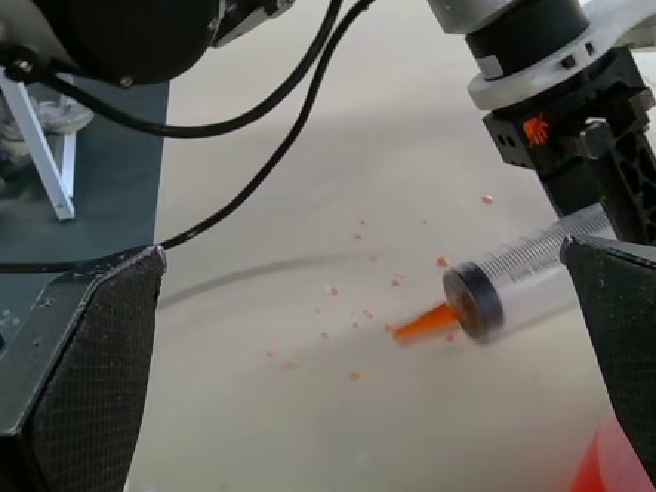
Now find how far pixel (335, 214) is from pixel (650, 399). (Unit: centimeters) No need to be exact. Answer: 27 cm.
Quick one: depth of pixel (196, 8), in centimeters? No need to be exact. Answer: 22 cm.
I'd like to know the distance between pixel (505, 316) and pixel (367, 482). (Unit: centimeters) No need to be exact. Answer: 8 cm.
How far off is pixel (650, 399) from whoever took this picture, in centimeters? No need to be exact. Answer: 8 cm.
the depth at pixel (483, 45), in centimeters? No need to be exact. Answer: 23 cm.
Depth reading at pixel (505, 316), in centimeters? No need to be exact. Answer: 23 cm.
